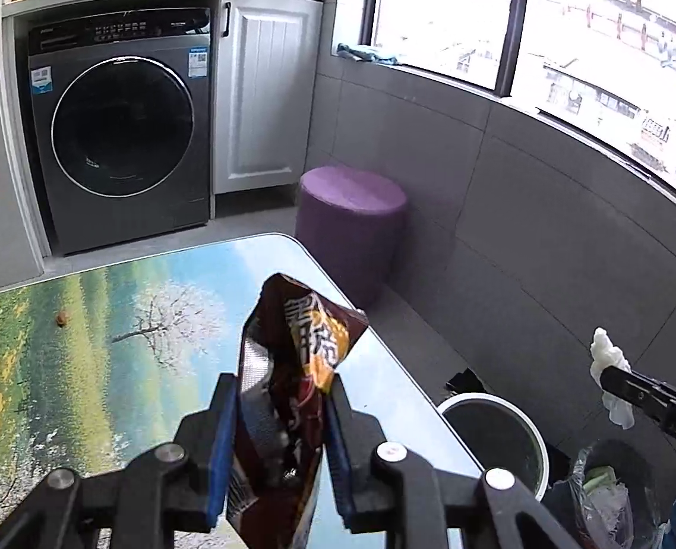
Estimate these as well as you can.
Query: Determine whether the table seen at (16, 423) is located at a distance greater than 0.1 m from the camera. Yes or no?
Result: Yes.
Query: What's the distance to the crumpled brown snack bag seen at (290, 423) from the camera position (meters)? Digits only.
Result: 0.100
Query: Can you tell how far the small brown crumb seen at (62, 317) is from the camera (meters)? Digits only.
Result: 0.300
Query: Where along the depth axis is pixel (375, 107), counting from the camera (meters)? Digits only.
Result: 1.087
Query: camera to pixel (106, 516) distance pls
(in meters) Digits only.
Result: 0.053
